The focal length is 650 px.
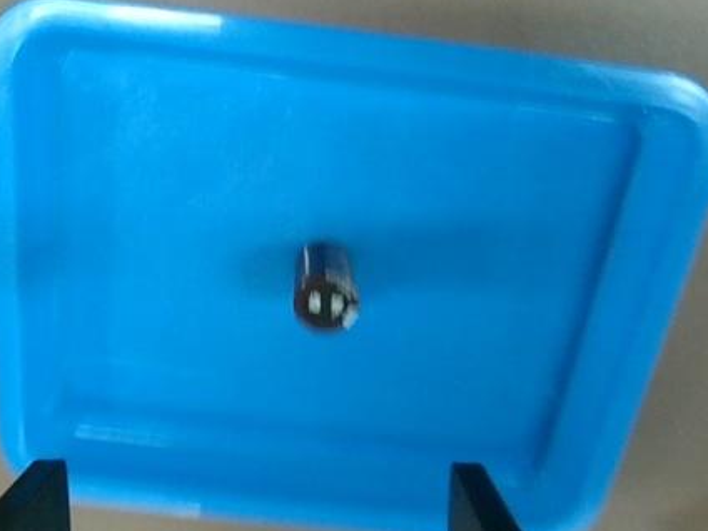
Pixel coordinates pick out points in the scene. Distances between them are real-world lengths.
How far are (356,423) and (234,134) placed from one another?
0.179 metres

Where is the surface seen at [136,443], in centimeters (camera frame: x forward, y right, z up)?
(36.8, -12.7, -10.4)

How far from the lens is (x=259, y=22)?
0.266 m

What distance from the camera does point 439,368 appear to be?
1.205 ft

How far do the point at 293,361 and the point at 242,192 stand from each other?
0.100 m

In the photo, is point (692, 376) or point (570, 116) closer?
point (570, 116)

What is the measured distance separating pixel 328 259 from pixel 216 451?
5.62 inches

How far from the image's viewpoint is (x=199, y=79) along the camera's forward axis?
301 millimetres

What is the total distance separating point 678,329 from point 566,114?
0.463ft

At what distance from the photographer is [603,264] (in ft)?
1.149

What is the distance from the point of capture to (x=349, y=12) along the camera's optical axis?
298mm

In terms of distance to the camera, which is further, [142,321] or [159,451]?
[159,451]

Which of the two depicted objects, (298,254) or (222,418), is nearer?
(298,254)

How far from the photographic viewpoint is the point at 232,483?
1.192 feet

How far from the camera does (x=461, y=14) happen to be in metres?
0.302

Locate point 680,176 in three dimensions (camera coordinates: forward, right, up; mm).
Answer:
(310, 150, 41)

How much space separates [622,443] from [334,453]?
15.6 centimetres

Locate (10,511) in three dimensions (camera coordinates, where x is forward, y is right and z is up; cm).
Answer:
(12.0, -6.7, -4.8)

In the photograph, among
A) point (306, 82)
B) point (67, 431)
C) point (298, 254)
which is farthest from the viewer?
point (67, 431)

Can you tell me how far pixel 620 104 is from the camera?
300 millimetres

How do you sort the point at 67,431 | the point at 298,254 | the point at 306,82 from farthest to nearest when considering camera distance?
the point at 67,431, the point at 298,254, the point at 306,82

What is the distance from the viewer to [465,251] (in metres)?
0.343

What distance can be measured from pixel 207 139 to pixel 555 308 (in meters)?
0.204
